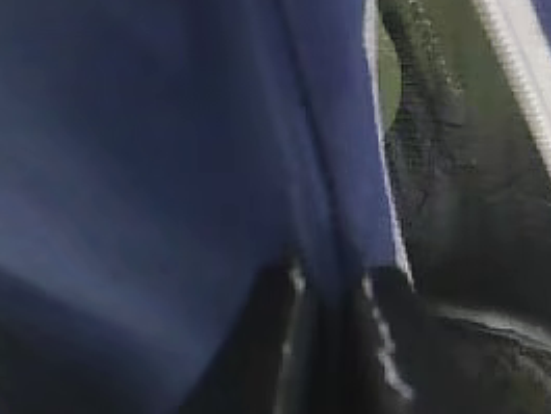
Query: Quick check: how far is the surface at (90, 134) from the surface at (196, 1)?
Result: 1.0 inches
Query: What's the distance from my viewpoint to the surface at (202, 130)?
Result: 4.6 inches
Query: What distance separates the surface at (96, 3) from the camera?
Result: 4.6 inches
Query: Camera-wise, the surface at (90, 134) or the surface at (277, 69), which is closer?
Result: the surface at (277, 69)
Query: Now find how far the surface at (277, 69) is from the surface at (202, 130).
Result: 0.6 inches
